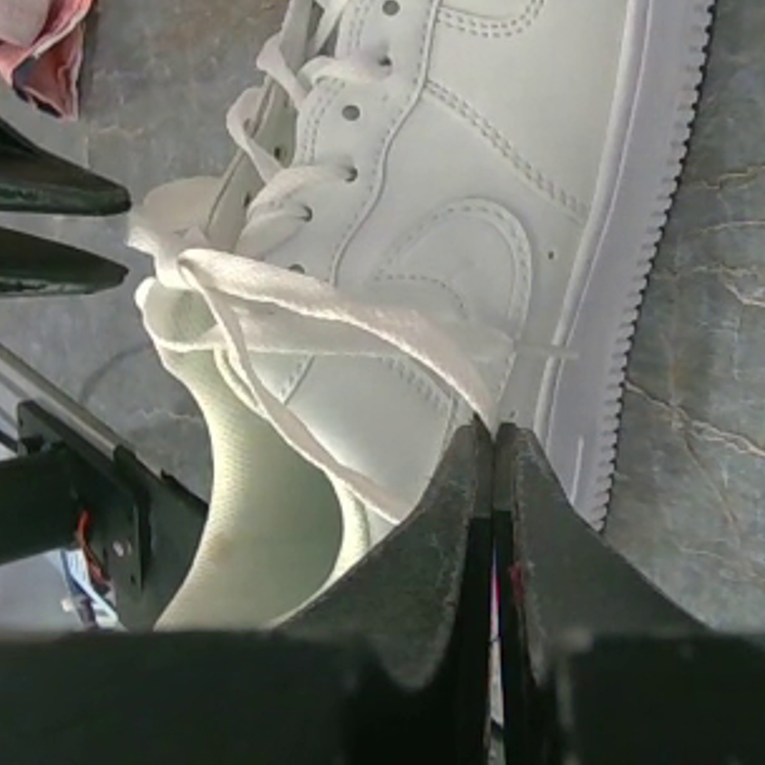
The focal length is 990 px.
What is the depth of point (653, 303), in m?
0.272
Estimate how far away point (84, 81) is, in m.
0.538
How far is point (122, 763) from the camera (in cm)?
3.1
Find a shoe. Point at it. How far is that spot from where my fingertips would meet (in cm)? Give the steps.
Where the fingertips would meet: pixel (498, 449), depth ≈ 14.9 cm
Shoe: pixel (418, 252), depth ≈ 22.7 cm
Forward = object depth - fingertip depth = 22.7 - 14.9 = 7.8 cm
Right of the fingertips ≈ -1.9 cm
Down from the fingertips ≈ -3.4 cm
Total distance = sqrt(forward^2 + right^2 + down^2) = sqrt(7.8^2 + (-1.9)^2 + (-3.4)^2) = 8.7 cm
